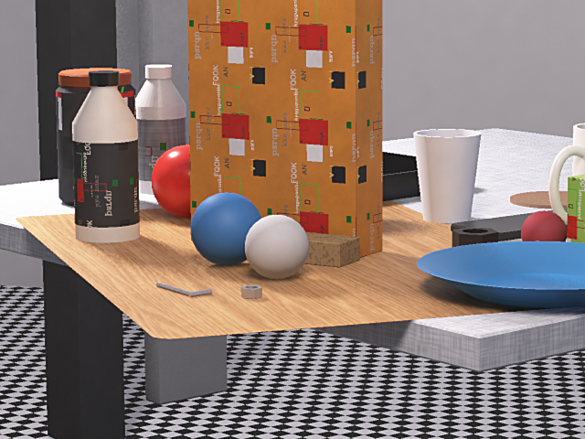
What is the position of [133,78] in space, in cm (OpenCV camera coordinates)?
(-38.2, -34.0, 482.5)

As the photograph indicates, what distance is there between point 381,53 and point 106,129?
280mm

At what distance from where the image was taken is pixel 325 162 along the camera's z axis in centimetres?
186.1

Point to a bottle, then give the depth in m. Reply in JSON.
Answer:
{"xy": [158, 121], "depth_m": 2.241}

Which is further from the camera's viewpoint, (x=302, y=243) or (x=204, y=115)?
(x=204, y=115)

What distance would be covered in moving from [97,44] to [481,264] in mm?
1816

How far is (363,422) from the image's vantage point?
12.238 ft

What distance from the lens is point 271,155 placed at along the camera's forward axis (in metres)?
1.89

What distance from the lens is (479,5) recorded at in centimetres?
451.8

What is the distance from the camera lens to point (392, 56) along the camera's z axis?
15.104 feet

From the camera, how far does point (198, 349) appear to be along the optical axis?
3.91m

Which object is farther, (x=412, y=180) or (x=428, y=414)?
(x=428, y=414)

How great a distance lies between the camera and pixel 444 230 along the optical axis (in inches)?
79.03

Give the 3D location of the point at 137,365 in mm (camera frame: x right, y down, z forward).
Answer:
(-324, 304, 4188)

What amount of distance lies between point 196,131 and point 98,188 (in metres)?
0.11

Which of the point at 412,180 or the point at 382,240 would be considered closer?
the point at 382,240

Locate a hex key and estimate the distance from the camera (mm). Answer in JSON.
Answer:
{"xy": [183, 291], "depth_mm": 1705}

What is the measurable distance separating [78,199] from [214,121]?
15.9cm

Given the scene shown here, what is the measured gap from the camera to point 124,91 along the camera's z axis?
85.02 inches
